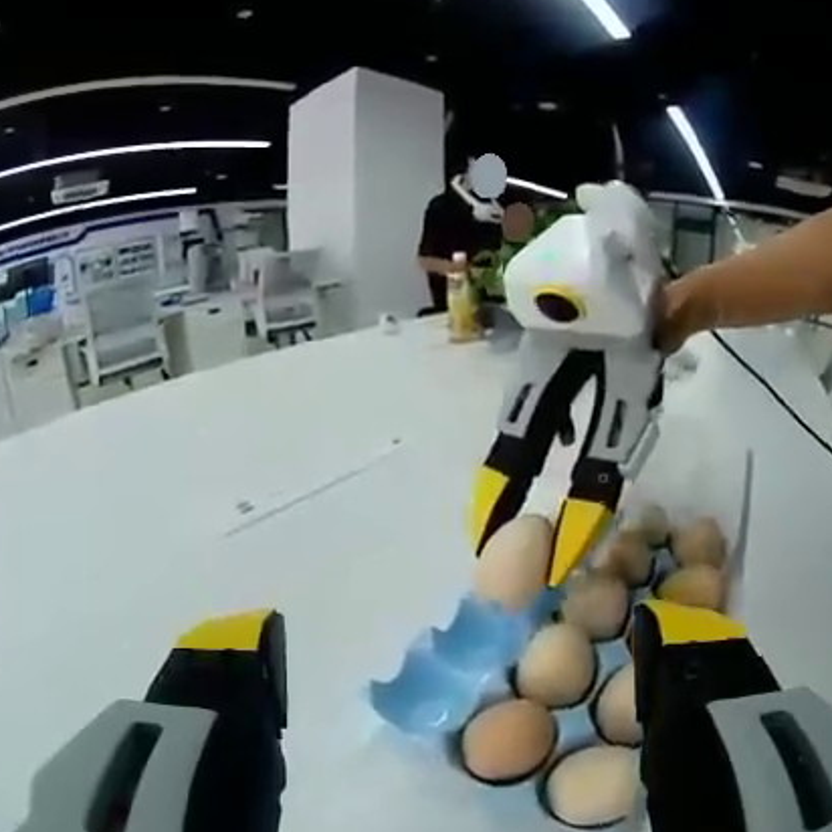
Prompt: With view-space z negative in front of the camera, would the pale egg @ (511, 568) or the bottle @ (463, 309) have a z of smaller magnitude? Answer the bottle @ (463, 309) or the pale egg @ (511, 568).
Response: The pale egg.

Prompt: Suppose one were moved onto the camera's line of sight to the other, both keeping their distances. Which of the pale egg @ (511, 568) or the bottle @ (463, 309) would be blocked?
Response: The bottle.

